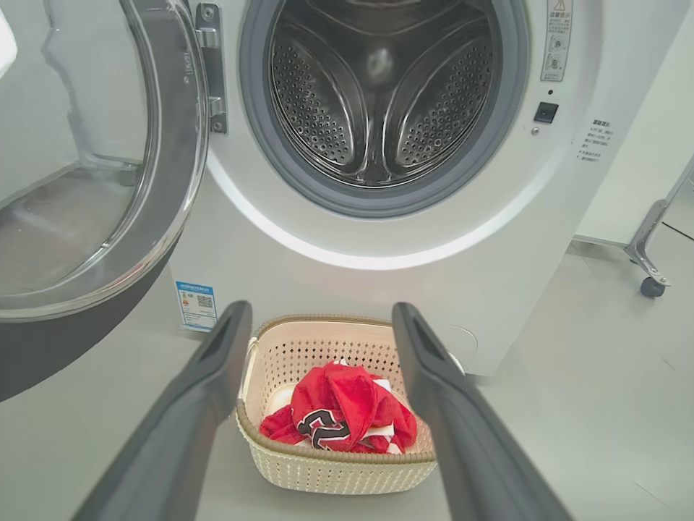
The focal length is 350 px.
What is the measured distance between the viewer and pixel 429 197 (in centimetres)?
50.2

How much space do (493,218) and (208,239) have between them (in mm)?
420

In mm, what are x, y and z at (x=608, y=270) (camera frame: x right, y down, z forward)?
(827, 32, 1139)

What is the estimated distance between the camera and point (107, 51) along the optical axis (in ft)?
0.938

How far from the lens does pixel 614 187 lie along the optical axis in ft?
3.529

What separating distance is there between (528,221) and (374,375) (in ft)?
1.067

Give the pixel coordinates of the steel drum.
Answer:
(382, 87)

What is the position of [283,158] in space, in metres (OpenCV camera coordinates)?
(-0.087, -0.138, 0.488)

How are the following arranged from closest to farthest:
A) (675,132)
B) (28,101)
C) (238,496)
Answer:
(28,101), (238,496), (675,132)

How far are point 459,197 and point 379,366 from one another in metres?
0.287

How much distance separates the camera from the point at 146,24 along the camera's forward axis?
0.303 meters

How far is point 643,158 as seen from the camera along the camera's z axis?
3.353ft

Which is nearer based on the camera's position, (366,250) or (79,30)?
(79,30)

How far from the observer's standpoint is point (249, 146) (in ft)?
1.577

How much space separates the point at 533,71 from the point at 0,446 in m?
0.785

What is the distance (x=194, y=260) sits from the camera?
0.568m

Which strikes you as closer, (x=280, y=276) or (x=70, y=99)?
(x=70, y=99)

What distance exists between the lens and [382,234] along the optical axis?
21.06 inches
